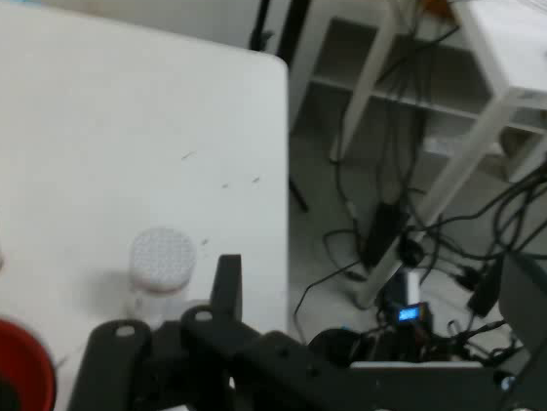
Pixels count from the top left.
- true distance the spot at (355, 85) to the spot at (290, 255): 0.5 m
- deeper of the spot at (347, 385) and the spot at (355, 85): the spot at (355, 85)
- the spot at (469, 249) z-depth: 1.6 m
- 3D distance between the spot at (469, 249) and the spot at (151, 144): 1.1 m
